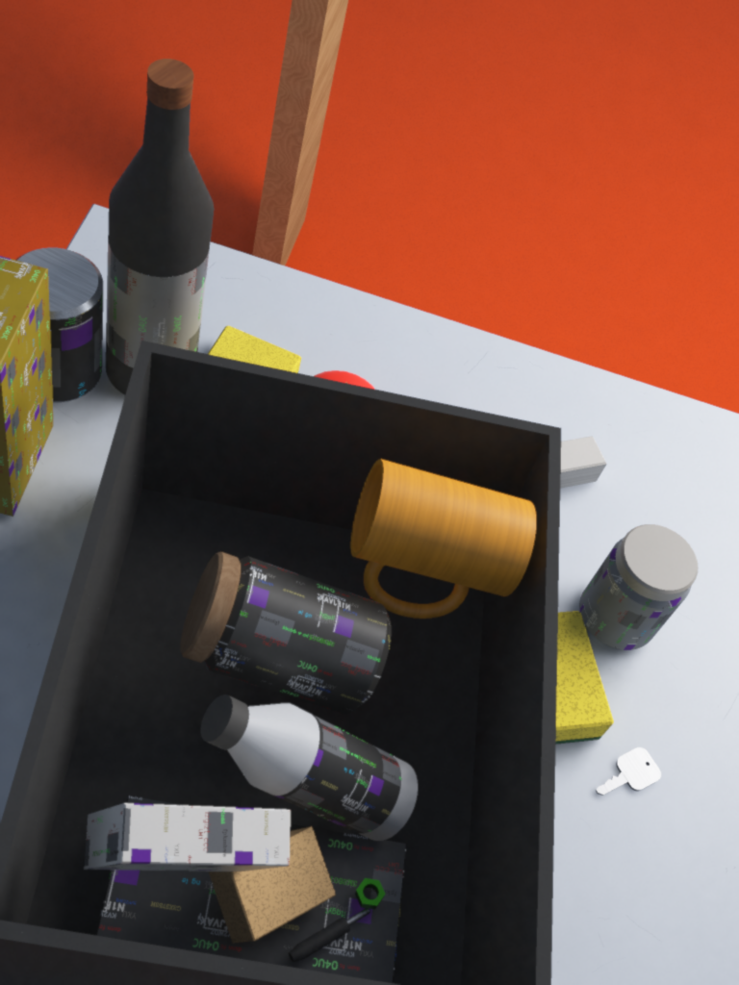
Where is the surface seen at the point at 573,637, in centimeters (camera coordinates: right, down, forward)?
(15.6, 11.1, 93.0)

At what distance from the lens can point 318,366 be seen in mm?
1075

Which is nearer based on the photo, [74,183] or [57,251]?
[57,251]

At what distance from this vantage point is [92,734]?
84.4 cm

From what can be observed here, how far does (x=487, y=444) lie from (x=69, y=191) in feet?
5.968

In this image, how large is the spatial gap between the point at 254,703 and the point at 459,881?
0.190 metres

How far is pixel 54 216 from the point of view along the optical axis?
240.8 cm

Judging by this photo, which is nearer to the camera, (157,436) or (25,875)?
(25,875)

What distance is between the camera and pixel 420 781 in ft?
2.856

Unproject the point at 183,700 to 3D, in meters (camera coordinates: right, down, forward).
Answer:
(-0.134, 0.149, 0.871)

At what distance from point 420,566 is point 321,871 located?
0.661 ft

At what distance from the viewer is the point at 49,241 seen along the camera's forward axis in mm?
2368

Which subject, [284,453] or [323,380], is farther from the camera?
[284,453]

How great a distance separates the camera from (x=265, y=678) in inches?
30.77

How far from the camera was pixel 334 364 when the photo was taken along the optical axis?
3.542 ft

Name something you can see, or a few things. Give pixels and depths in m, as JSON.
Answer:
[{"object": "bottle", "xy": [315, 765], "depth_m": 0.736}]

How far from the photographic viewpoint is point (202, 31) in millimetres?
2826

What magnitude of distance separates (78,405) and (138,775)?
1.067ft
